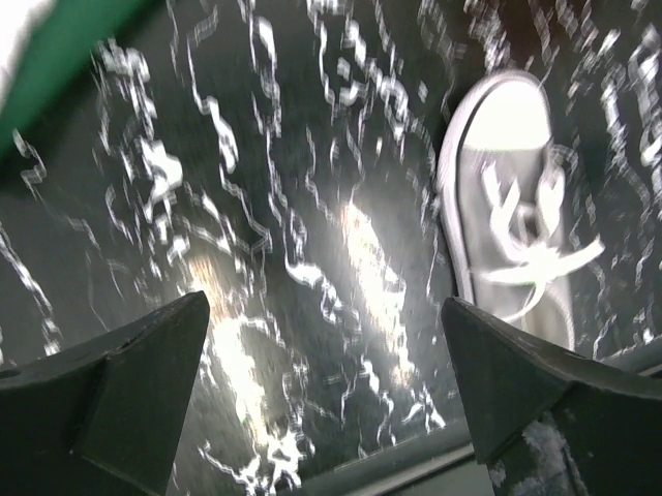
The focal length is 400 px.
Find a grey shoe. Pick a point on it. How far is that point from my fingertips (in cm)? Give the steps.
Where the fingertips would meet: pixel (327, 304), depth ≈ 14.9 cm
Grey shoe: pixel (500, 175), depth ≈ 30.5 cm
Forward = object depth - fingertip depth = 30.5 - 14.9 = 15.6 cm
Right of the fingertips ≈ 12.9 cm
Down from the fingertips ≈ -7.7 cm
Distance = sqrt(forward^2 + right^2 + down^2) = sqrt(15.6^2 + 12.9^2 + (-7.7)^2) = 21.7 cm
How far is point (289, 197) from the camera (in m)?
0.329
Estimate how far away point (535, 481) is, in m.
0.080
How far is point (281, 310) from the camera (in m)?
0.336
